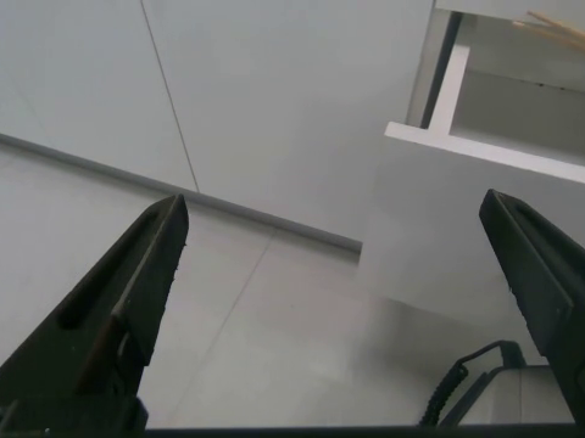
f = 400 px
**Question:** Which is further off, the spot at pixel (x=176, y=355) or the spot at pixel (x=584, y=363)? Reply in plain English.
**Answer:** For the spot at pixel (x=176, y=355) versus the spot at pixel (x=584, y=363), the deeper object is the spot at pixel (x=176, y=355).

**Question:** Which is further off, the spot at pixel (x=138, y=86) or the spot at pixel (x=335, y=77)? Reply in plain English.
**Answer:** For the spot at pixel (x=138, y=86) versus the spot at pixel (x=335, y=77), the deeper object is the spot at pixel (x=138, y=86).

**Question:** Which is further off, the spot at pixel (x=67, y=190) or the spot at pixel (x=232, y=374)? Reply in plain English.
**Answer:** For the spot at pixel (x=67, y=190) versus the spot at pixel (x=232, y=374), the deeper object is the spot at pixel (x=67, y=190).

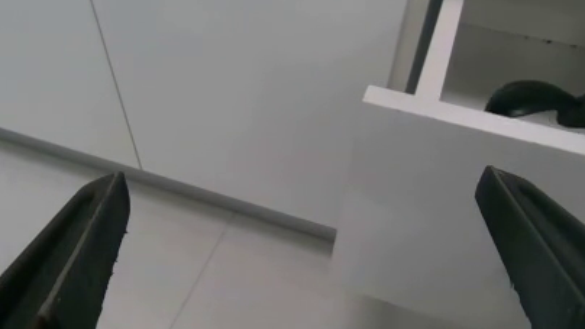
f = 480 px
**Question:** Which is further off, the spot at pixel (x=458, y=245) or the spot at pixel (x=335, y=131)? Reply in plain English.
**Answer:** For the spot at pixel (x=458, y=245) versus the spot at pixel (x=335, y=131), the deeper object is the spot at pixel (x=335, y=131).

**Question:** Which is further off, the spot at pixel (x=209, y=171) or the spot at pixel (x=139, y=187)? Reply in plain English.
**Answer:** For the spot at pixel (x=209, y=171) versus the spot at pixel (x=139, y=187), the deeper object is the spot at pixel (x=139, y=187).

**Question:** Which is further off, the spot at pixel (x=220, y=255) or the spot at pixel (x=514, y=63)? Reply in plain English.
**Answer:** For the spot at pixel (x=220, y=255) versus the spot at pixel (x=514, y=63), the deeper object is the spot at pixel (x=220, y=255).

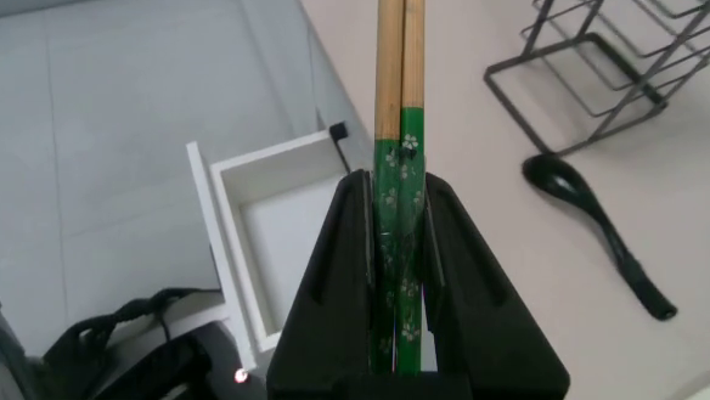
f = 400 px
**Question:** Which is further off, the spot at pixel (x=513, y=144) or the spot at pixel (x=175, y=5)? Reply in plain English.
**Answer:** For the spot at pixel (x=513, y=144) versus the spot at pixel (x=175, y=5), the deeper object is the spot at pixel (x=175, y=5).

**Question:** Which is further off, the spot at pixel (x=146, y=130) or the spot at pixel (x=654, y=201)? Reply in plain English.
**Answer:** For the spot at pixel (x=146, y=130) versus the spot at pixel (x=654, y=201), the deeper object is the spot at pixel (x=146, y=130).

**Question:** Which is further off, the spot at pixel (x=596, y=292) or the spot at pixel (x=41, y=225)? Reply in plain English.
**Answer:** For the spot at pixel (x=596, y=292) versus the spot at pixel (x=41, y=225), the deeper object is the spot at pixel (x=41, y=225).

